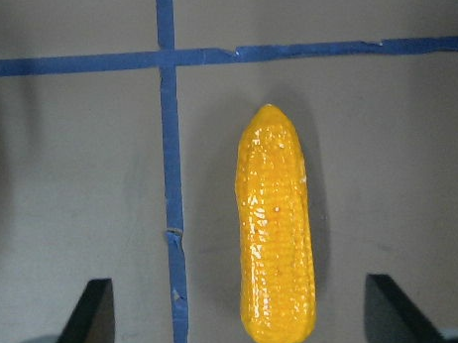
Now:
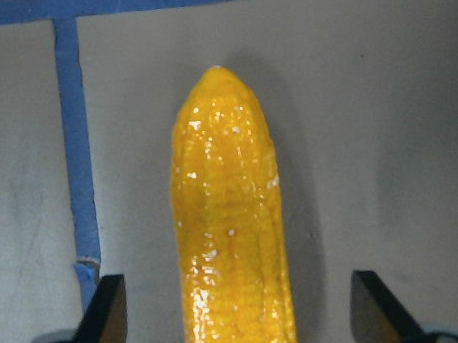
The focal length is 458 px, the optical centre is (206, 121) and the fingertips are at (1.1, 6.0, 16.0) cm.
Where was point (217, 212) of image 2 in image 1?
[268, 196]
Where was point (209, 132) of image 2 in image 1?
[265, 146]
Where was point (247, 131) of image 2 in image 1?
[288, 147]
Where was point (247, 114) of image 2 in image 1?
[288, 136]
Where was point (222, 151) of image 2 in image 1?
[273, 159]
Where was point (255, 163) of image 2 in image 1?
[293, 167]
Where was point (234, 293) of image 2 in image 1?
[277, 247]
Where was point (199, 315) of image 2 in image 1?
[255, 260]
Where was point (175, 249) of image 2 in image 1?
[238, 220]
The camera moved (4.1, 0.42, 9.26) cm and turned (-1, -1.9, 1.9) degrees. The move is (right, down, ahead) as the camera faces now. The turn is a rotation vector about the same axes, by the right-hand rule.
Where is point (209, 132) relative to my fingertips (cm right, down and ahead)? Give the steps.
Same point in image 1: (265, 146)
Lens distortion: small
Without the rotation = (265, 146) rotated by (1, 1.9, -1.9) degrees = (281, 136)
Parallax in x = 281 − 209 = 72 px
Pixels from centre = 281 − 206 = 75 px
Depth = (focal length × move right − pixels from centre × move ahead) / parallax = (458 × 4.1 − 75 × 9.26) / 72 = (1877.8 − 694.5) / 72 = 1183.3 / 72 = 16.4 cm
Right of the camera = (x − centre x) × depth / focal length = (209 − 206) × 16.4 / 458 = 0.1 cm
Down from the camera = (y − centre y) × depth / focal length = (132 − 121) × 16.4 / 458 = 0.4 cm
Offset = (right, down, depth) − fingertips = (0.1, 0.4, 16.4) − (1.1, 6.0, 16.0) = (-1.0, -5.6, 0.4) cm
Would the fingertips close on that exact spot? no
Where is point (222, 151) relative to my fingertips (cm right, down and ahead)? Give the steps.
Same point in image 1: (273, 159)
Lens distortion: small
Without the rotation = (273, 159) rotated by (1, 1.9, -1.9) degrees = (290, 149)
Parallax in x = 290 − 222 = 68 px
Pixels from centre = 290 − 206 = 84 px
Depth = (focal length × move right − pixels from centre × move ahead) / parallax = (458 × 4.1 − 84 × 9.26) / 68 = (1877.8 − 777.84) / 68 = 1099.96 / 68 = 16.2 cm
Right of the camera = (x − centre x) × depth / focal length = (222 − 206) × 16.2 / 458 = 0.6 cm
Down from the camera = (y − centre y) × depth / focal length = (151 − 121) × 16.2 / 458 = 1.1 cm
Offset = (right, down, depth) − fingertips = (0.6, 1.1, 16.2) − (1.1, 6.0, 16.0) = (-0.5, -4.9, 0.2) cm
Would the fingertips close on that exact spot? no
